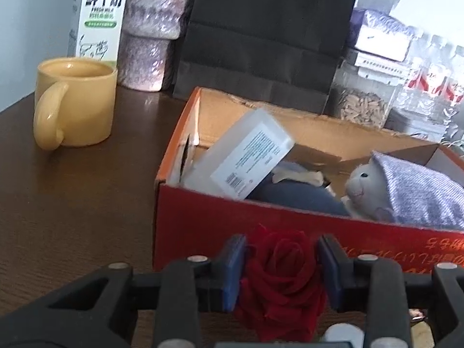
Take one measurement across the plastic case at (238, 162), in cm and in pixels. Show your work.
True size ≈ 4.6 cm
Edge pixels: (216, 140), (259, 183)
Size in pixels = √((259 - 216)² + (183 - 140)²) = 61 px
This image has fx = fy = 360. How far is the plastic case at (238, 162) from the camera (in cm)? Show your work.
Depth = focal length · true size / size in pixels = 360 · 4.6 / 61 = 27.1 cm
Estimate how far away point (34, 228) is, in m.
0.221
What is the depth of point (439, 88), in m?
0.696
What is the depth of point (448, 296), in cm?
7.6
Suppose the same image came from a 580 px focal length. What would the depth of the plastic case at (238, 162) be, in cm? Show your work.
Depth = focal length · true size / size in pixels = 580 · 4.6 / 61 = 43.7 cm
